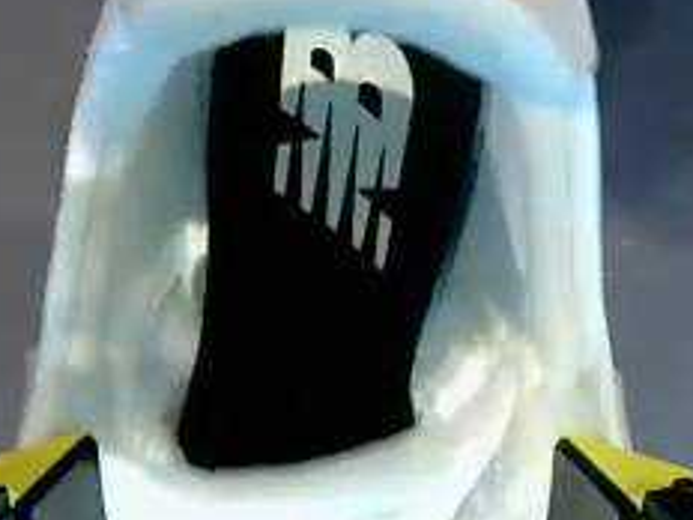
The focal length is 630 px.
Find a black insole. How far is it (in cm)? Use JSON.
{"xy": [303, 243], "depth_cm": 14.2}
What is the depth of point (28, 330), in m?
0.201
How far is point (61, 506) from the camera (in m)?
0.086
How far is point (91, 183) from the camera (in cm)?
9.9
